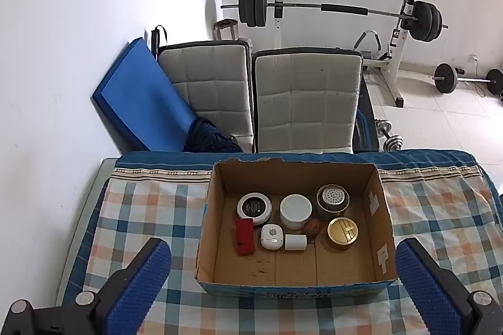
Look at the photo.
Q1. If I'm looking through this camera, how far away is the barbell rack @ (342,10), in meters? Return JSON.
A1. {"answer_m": 1.752}

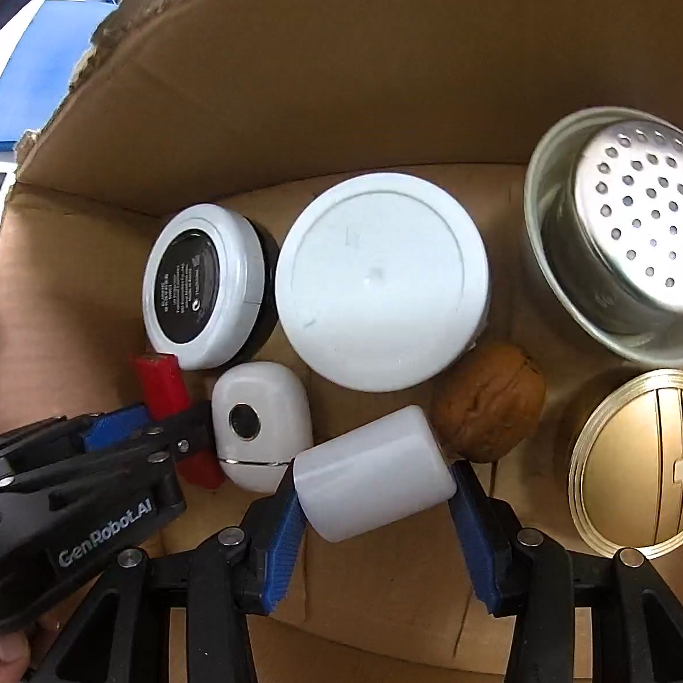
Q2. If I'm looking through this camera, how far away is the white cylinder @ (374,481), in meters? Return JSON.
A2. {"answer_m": 0.091}

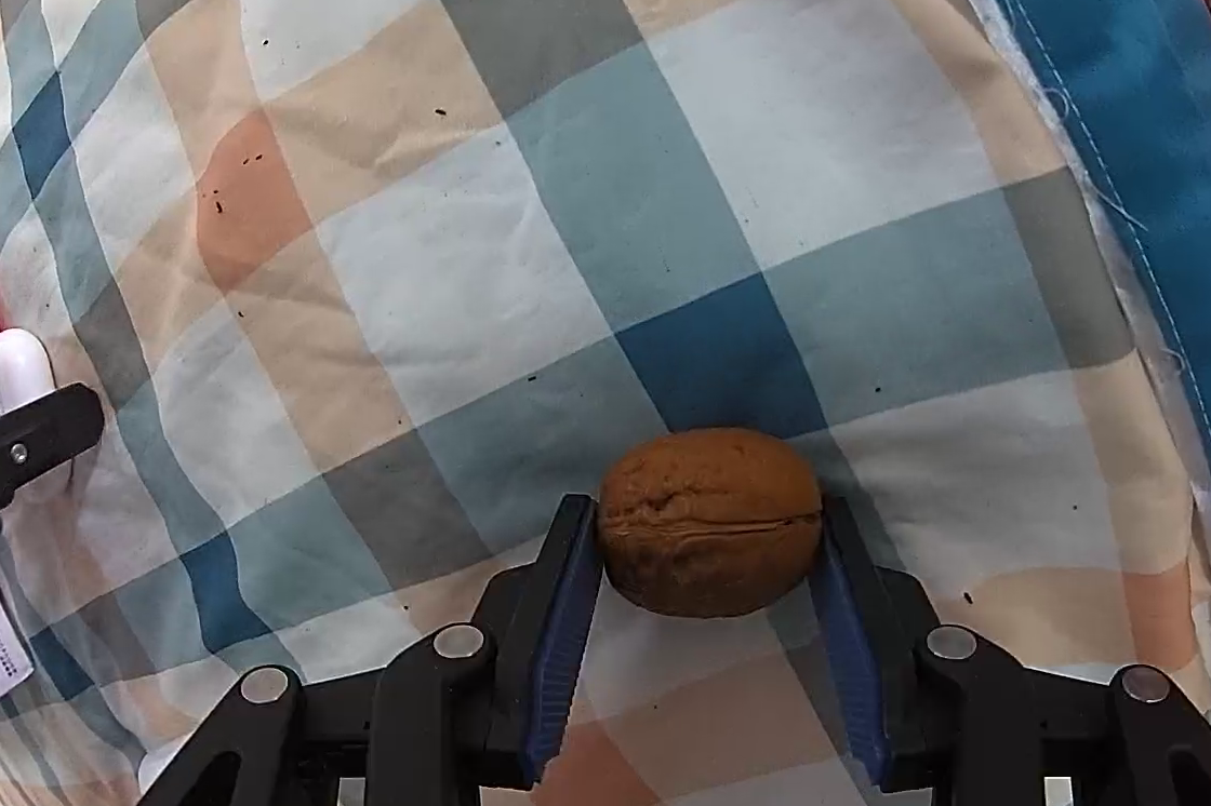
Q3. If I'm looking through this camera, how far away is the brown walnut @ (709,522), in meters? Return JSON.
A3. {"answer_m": 0.102}

